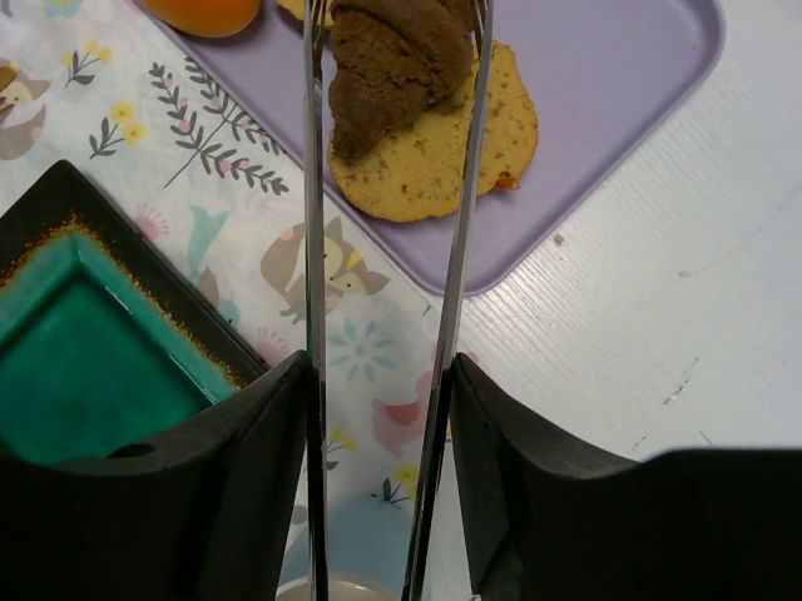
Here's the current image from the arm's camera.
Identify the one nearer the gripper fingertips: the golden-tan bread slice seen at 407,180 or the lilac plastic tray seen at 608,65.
golden-tan bread slice

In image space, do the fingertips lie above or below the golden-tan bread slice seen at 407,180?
below

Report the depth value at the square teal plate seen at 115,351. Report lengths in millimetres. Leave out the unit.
292

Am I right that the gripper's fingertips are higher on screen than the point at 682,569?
yes

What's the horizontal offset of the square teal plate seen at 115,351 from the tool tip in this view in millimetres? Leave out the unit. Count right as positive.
-166

